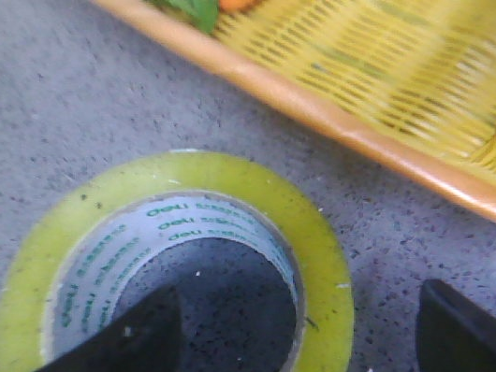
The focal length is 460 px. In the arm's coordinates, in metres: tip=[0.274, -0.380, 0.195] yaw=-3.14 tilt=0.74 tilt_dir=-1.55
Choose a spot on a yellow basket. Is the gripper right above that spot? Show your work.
Yellow basket: pixel (467, 95)
Going straight down, the gripper lands at: (292, 344)
Gap right in the picture ≈ 0.080 m
Gap up in the picture ≈ 0.119 m
Picture right, in the arm's axes = (cos(yaw), sin(yaw)) = (cos(-3.14), sin(-3.14)) = (-1.000, -0.002)
Picture up, in the arm's axes = (-sin(yaw), cos(yaw)) = (0.002, -1.000)
Move = gap right × picture right + gap up × picture up = 0.080 × (-1.000, -0.002) + 0.119 × (0.002, -1.000) = (-0.080, -0.119) m
Goal = tip + move = (0.274, -0.380) + (-0.080, -0.119) = (0.194, -0.499) m
Distance to move = √((-0.080)² + (-0.119)²) = 0.143 m
Lined up (within 0.02 m)? 0.143 ≥ 0.02, so no
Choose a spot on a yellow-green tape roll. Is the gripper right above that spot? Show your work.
Yellow-green tape roll: pixel (155, 203)
Going straight down, the gripper lands at: (292, 344)
Gap right in the picture ≈ -0.048 m
Gap up in the picture ≈ 0.046 m
Picture right, in the arm's axes = (cos(yaw), sin(yaw)) = (cos(-3.14), sin(-3.14)) = (-1.000, -0.002)
Picture up, in the arm's axes = (-sin(yaw), cos(yaw)) = (0.002, -1.000)
Move = gap right × picture right + gap up × picture up = -0.048 × (-1.000, -0.002) + 0.046 × (0.002, -1.000) = (0.048, -0.046) m
Goal = tip + move = (0.274, -0.380) + (0.048, -0.046) = (0.322, -0.426) m
Distance to move = √(0.048² + (-0.046)²) = 0.066 m
Lined up (within 0.02 m)? 0.066 ≥ 0.02, so no
